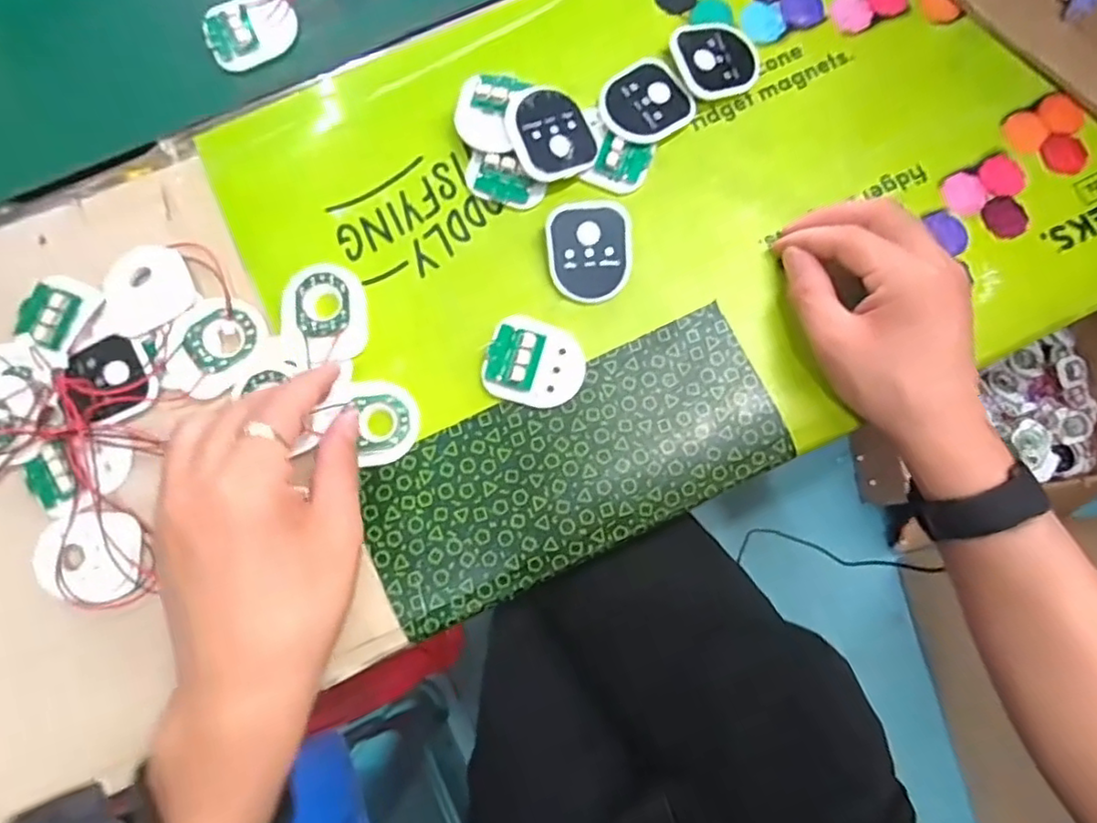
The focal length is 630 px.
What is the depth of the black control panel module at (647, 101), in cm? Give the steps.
Opposite edges: (607, 127), (679, 81)
Real size ≈ 5.2 cm
Size in pixels = √((679 - 607)² + (127 - 81)²) = 85 px
Depth = focal length × real size / size in pixels = 630 × 5.2 / 85 = 38.5 cm
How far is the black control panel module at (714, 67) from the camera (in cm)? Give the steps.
Opposite edges: (673, 60), (759, 60)
Real size ≈ 5.4 cm
Size in pixels = 759 - 673 = 86 px
Depth = focal length × real size / size in pixels = 630 × 5.4 / 86 = 39.6 cm
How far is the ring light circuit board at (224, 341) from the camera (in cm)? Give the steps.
Opposite edges: (191, 359), (252, 318)
Real size ≈ 4.2 cm
Size in pixels = √((252 - 191)² + (359 - 318)²) = 73 px
Depth = focal length × real size / size in pixels = 630 × 4.2 / 73 = 36.2 cm
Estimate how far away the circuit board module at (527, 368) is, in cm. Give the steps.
Opposite edges: (481, 365), (586, 364)
Real size ≈ 6.1 cm
Size in pixels = √((586 - 481)² + (365 - 364)²) = 105 px
Depth = focal length × real size / size in pixels = 630 × 6.1 / 105 = 36.6 cm
